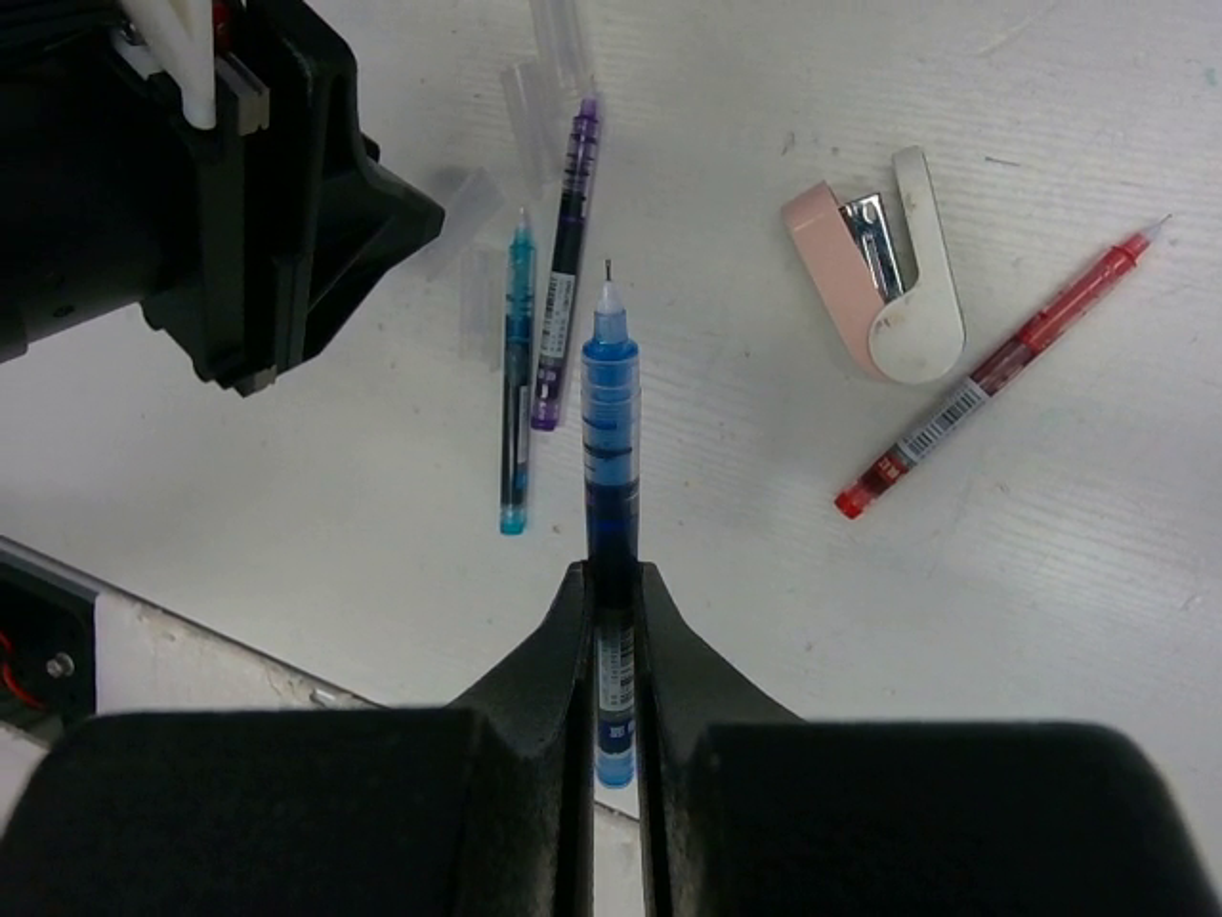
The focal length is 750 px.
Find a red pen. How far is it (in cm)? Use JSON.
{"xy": [1016, 354], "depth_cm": 22.2}
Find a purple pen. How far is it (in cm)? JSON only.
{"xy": [583, 142], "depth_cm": 25.2}
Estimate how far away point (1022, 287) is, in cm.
22.4
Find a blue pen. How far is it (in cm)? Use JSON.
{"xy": [520, 291], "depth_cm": 27.1}
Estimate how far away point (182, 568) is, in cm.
37.1
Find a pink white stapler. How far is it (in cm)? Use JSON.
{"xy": [902, 329], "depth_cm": 21.3}
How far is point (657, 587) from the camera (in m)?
0.126
